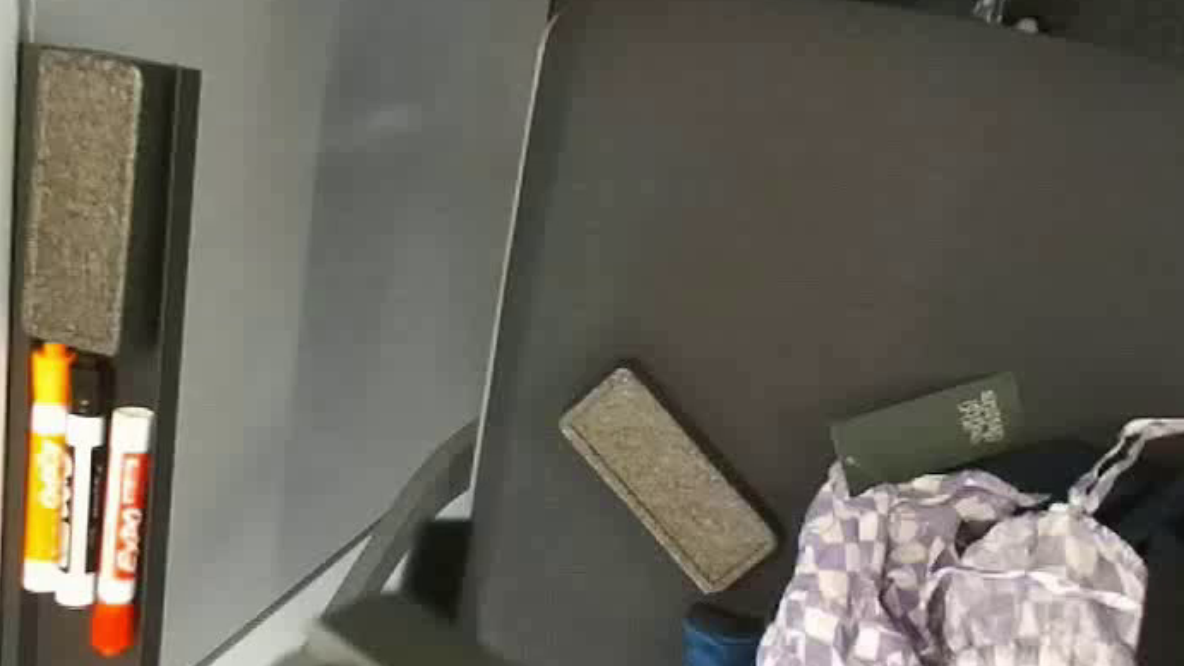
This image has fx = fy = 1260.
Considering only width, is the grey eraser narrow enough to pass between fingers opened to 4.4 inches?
yep
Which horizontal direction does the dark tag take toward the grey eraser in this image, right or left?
left
